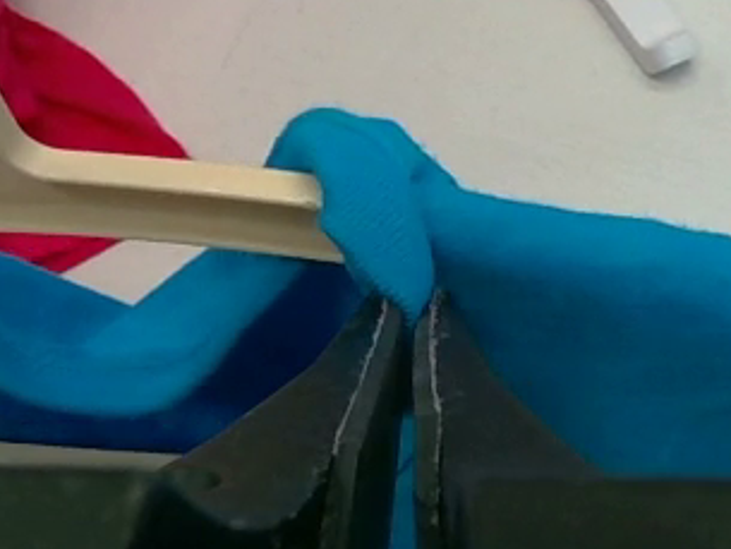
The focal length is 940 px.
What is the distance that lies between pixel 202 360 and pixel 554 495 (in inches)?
5.78

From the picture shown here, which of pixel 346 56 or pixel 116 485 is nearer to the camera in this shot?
pixel 116 485

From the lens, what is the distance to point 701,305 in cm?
14.9

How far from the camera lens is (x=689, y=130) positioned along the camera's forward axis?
1.717ft

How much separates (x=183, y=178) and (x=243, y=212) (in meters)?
0.01

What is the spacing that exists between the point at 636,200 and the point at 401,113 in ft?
0.51

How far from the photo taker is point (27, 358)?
0.588 ft

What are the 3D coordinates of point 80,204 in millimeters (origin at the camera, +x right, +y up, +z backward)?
(-45, 11, -153)

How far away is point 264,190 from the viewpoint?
0.15m

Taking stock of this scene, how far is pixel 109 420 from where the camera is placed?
0.590 feet

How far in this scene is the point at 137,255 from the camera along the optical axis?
564 mm

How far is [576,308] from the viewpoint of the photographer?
0.495 feet

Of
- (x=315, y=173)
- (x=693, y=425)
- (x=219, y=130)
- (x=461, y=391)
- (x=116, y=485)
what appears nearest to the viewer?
(x=116, y=485)

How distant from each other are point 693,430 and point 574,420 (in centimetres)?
2.3

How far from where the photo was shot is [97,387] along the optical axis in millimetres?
179

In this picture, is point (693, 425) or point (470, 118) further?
point (470, 118)

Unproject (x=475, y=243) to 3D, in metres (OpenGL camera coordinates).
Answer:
(0.017, 0.005, -0.147)

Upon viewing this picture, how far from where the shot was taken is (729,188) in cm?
49.9

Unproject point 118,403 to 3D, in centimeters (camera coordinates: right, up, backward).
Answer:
(-4.5, -2.3, -17.8)

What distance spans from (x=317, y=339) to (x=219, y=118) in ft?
1.47

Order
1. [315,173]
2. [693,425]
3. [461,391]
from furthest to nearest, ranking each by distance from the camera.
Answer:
[693,425] → [315,173] → [461,391]

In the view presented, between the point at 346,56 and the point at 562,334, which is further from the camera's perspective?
the point at 346,56

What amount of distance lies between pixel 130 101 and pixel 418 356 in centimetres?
53.9
